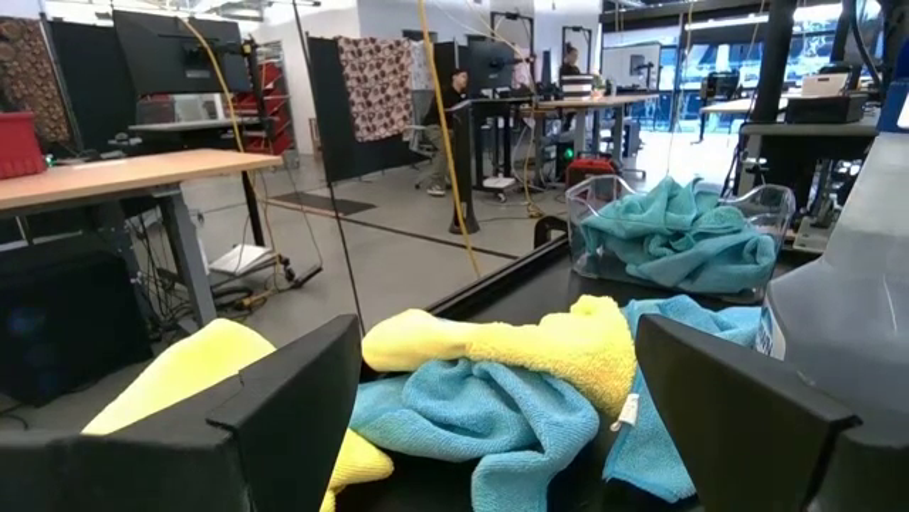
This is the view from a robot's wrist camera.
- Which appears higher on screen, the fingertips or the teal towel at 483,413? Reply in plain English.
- In the picture, the fingertips appear higher than the teal towel at 483,413.
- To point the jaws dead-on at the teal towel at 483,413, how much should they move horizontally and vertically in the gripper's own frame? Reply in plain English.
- The gripper should go 0.6 cm to the right and 14.1 cm down.
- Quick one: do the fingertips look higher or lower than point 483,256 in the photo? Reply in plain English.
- In the photo, the fingertips appear lower than point 483,256.
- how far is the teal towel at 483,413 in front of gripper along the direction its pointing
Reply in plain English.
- It's 15.2 cm.
